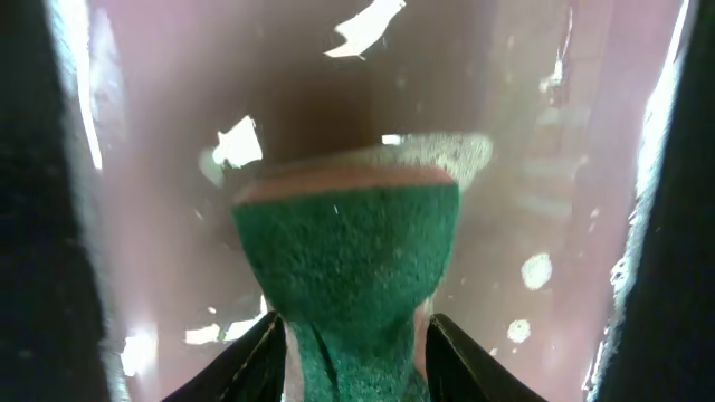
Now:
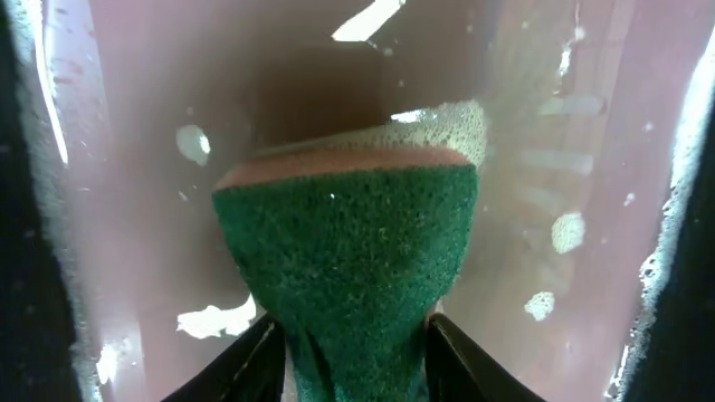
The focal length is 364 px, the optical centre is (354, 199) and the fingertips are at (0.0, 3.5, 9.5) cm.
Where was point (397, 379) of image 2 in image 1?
[391, 367]
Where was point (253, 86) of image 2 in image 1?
[263, 107]
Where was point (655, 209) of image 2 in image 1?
[622, 219]
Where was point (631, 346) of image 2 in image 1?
[605, 342]
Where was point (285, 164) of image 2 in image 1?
[294, 181]
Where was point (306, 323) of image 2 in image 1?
[312, 318]
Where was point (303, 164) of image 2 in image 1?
[310, 181]
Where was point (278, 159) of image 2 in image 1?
[288, 176]
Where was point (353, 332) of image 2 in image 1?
[353, 327]
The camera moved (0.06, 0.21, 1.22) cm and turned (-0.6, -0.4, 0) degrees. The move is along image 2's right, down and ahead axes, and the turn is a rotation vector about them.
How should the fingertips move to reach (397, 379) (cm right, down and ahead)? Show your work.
Same point in image 1: (391, 367)
Lens distortion: small
Corrected for the turn = (391, 367) rotated by (0.6, 0.4, 0) degrees = (393, 363)
Disparity in y = 363 − 379 = -16 px
Pixels from centre = 363 − 199 = 164 px
Depth = (focal length × move down − pixels from centre × move ahead) ÷ disparity = (364 × 0.21 − 164 × 1.22) ÷ (-16) = (76.44 − 200.08) ÷ (-16) = -123.64 ÷ (-16) = 7.7 cm
Right of the camera = (x − centre x) × depth ÷ focal length = (397 − 354) × 7.7 ÷ 364 = 0.9 cm
Down from the camera = (y − centre y) × depth ÷ focal length = (379 − 199) × 7.7 ÷ 364 = 3.8 cm
From the fingertips = (right, down, depth) − fingertips = (0.9, 3.8, 7.7) − (0.0, 3.5, 9.5) = (0.9, 0.3, -1.8) cm
Would the fingertips close on that exact spot? yes
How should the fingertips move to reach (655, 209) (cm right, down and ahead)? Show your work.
Same point in image 1: (622, 219)
Lens distortion: small
Corrected for the turn = (622, 219) rotated by (0.6, 0.4, 0) degrees = (626, 215)
Disparity in x = 626 − 655 = -29 px
Pixels from centre = 626 − 354 = 272 px
Depth = (focal length × move right − pixels from centre × move ahead) ÷ disparity = (364 × 0.06 − 272 × 1.22) ÷ (-29) = (21.84 − 331.84) ÷ (-29) = -310 ÷ (-29) = 10.7 cm
Right of the camera ≈ 9.0 cm
Down from the camera ≈ 0.3 cm
From the fingertips = (right, down, depth) − fingertips = (9.0, 0.3, 10.7) − (0.0, 3.5, 9.5) = (9.0, -3.2, 1.2) cm
Would the fingertips close on that exact spot? no
